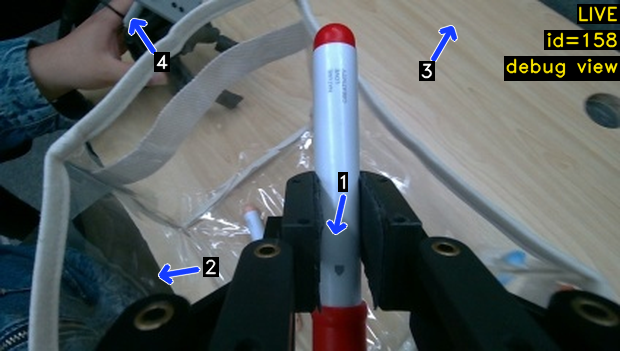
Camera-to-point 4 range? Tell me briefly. The camera is separated from point 4 by 30.3 cm.
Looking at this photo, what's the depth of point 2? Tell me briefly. The camera sees point 2 at a depth of 33.6 cm.
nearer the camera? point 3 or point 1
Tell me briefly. The nearer to the camera, of point 3 and point 1, is point 1.
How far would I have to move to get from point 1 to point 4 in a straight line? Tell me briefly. Point 1 and point 4 sit about 31.2 cm from each other.
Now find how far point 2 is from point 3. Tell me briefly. distance from point 3 to point 2 is roughly 47.6 cm
